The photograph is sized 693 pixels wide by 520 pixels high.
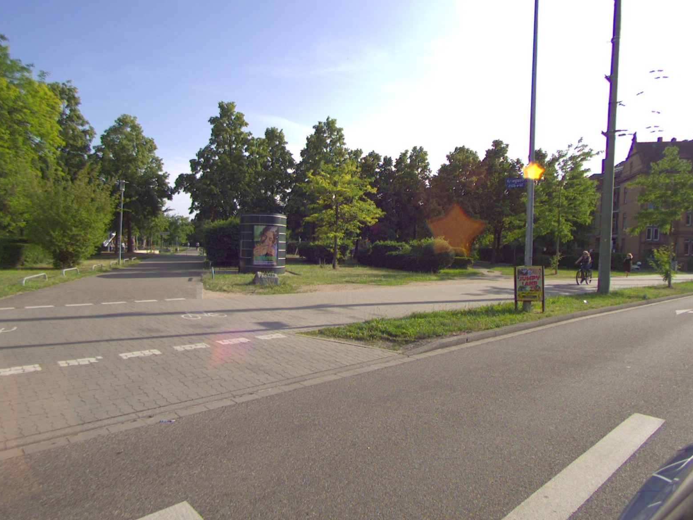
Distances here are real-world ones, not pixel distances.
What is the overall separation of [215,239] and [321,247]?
11929mm

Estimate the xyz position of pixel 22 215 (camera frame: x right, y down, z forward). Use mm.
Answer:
(-14733, -1925, 18981)

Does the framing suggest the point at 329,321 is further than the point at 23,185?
No

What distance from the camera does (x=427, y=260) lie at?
28809mm

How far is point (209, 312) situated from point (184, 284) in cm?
547

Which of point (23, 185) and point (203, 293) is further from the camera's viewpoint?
point (23, 185)

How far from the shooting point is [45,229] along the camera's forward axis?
752 inches

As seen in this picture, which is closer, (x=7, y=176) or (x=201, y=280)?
(x=201, y=280)

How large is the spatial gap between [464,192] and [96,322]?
4946 centimetres

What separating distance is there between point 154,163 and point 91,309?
4024 cm

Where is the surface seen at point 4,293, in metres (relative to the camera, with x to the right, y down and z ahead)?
(-8.02, 0.76, 9.78)

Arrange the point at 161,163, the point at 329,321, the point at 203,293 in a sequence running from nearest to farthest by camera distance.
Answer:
the point at 329,321 < the point at 203,293 < the point at 161,163

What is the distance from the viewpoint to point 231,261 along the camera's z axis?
80.9 feet

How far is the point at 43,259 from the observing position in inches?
950

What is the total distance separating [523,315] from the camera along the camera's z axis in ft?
34.7

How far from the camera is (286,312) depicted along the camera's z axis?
9.31 m

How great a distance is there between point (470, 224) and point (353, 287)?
3353 centimetres

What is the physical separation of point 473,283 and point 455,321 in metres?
10.4

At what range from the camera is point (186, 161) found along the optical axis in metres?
38.8

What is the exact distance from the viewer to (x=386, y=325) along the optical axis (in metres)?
8.46

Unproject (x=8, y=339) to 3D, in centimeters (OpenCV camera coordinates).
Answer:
(-470, 106, 581)

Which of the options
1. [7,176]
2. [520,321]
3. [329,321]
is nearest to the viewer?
[329,321]

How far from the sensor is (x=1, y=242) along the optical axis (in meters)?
19.3
